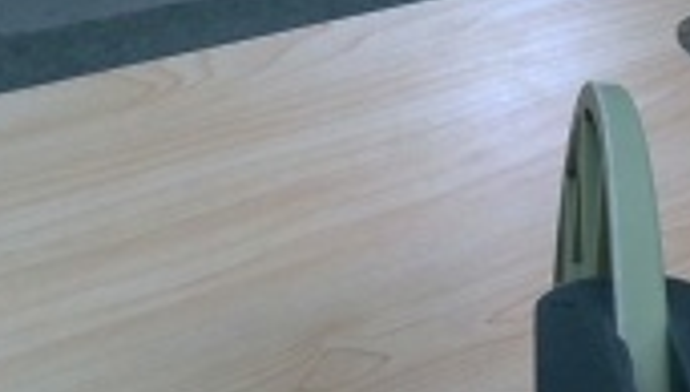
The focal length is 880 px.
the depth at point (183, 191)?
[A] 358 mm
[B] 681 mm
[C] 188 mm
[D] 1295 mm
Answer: A
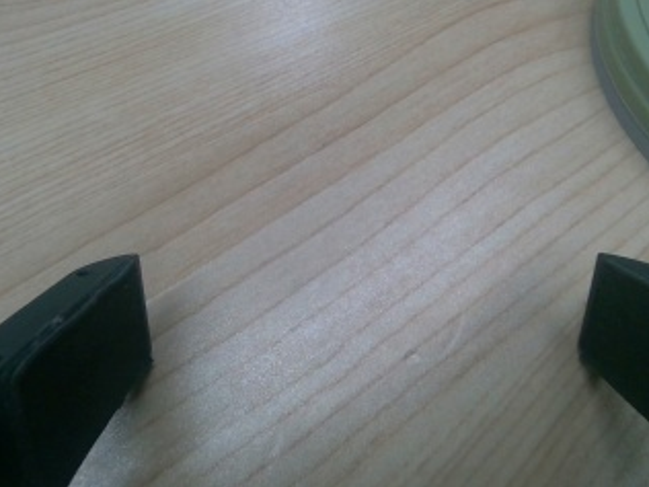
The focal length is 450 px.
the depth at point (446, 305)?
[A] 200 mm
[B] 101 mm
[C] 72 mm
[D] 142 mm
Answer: B
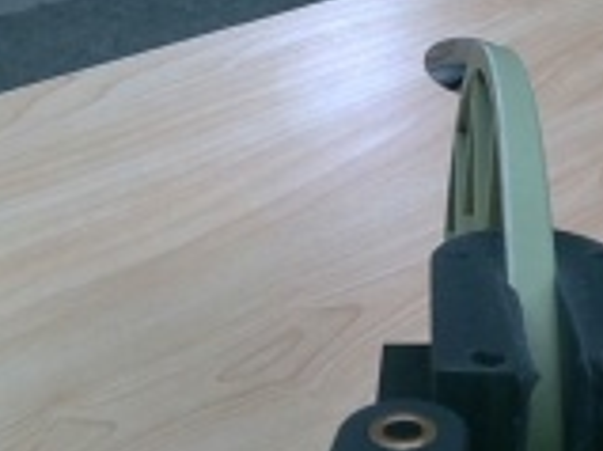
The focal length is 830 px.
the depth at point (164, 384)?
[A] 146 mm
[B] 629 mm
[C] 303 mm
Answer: C
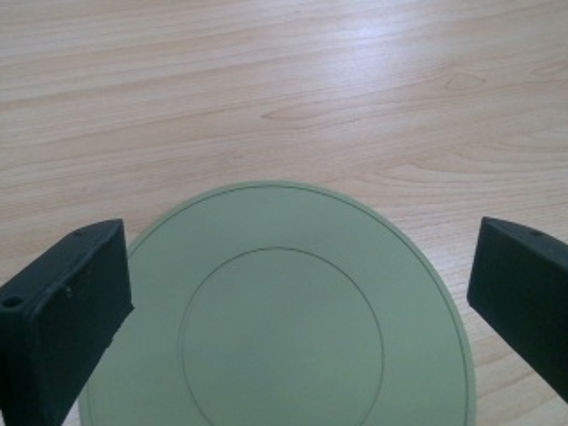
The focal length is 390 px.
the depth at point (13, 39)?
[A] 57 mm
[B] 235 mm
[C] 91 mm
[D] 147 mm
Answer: B
